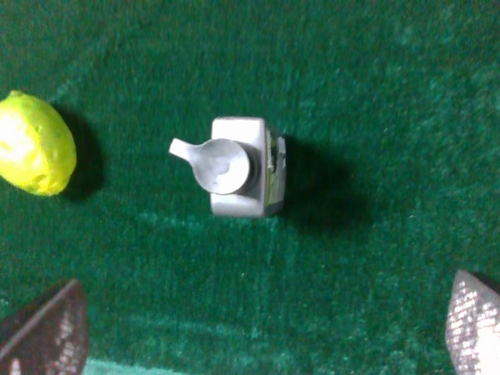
[request] How far forward is the bottle at pixel 241,166, measured from the fingertips along where the gripper points?
A. 12 in
B. 6 in
[reply] B.
[request] Is the pointing axis of your fingers within 0.98 in of the bottle at pixel 241,166?
A. No
B. Yes
[reply] B.
